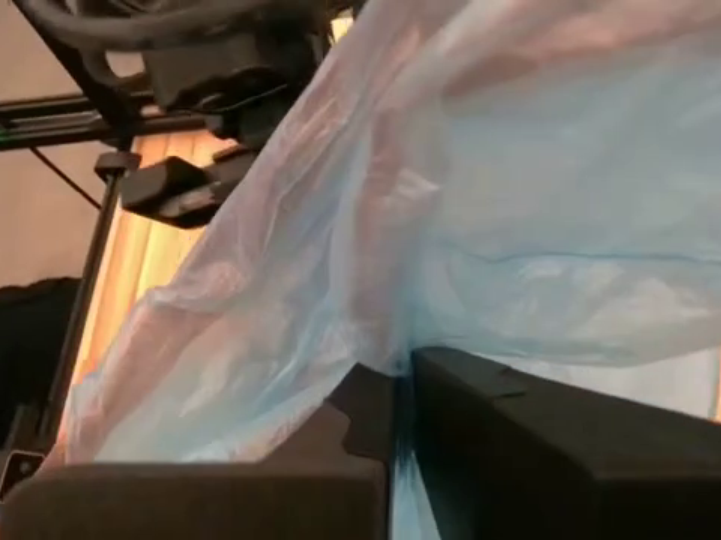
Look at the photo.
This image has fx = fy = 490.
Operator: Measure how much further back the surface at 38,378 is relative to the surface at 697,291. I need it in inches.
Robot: roughly 18.2 inches
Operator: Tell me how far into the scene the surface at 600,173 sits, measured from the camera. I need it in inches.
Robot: roughly 5.2 inches
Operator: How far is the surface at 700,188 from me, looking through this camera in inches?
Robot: roughly 5.4 inches
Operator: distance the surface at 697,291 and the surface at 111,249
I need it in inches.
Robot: roughly 22.7 inches
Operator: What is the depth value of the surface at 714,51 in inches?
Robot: roughly 5.2 inches
